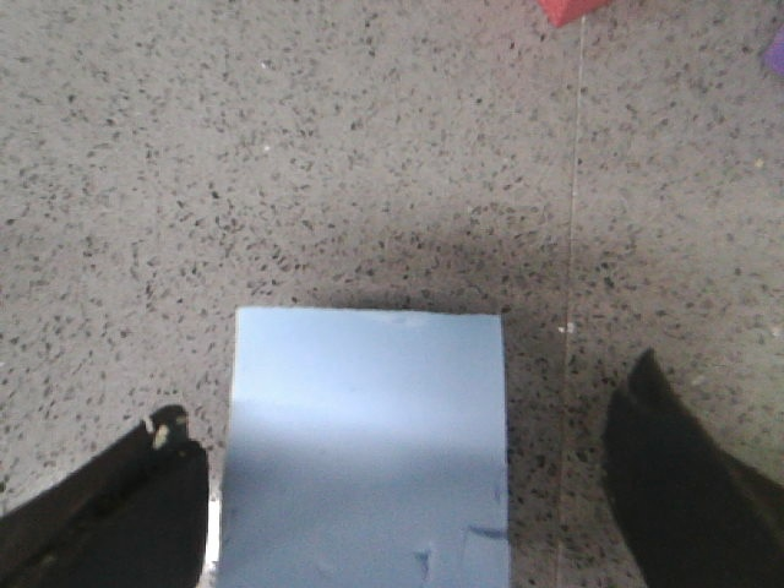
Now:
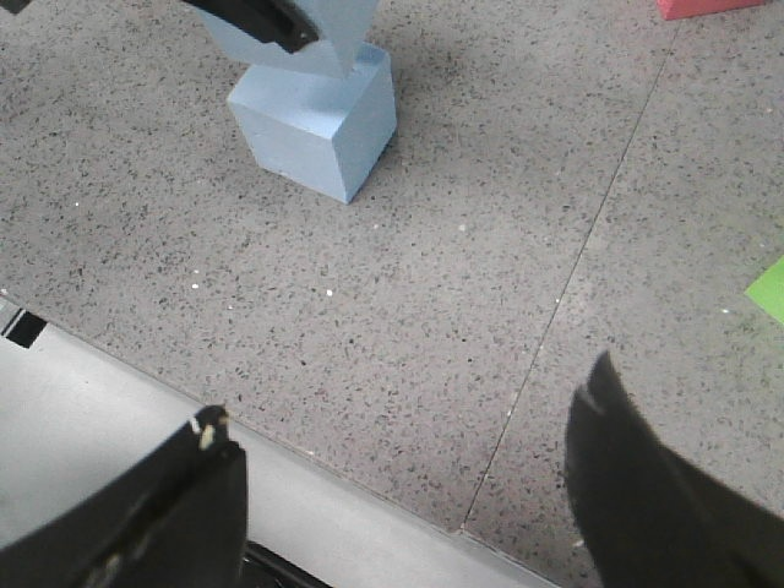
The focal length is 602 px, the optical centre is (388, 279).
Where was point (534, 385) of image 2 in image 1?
out of view
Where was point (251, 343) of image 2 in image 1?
out of view
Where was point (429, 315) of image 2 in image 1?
out of view
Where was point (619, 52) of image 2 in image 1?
[501, 108]
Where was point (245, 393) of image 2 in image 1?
out of view
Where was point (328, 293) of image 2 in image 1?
out of view
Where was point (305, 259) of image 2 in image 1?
out of view
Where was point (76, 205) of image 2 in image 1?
out of view
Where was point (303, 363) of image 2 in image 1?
out of view
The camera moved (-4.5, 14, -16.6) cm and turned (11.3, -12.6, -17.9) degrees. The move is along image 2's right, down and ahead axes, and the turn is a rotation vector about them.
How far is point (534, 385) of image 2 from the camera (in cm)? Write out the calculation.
Same point in image 1: out of view, so can't triangulate
Depth by eye ≈ 28.9 cm
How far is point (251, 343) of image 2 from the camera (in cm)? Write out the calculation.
Same point in image 1: out of view, so can't triangulate
Depth by eye ≈ 31.1 cm
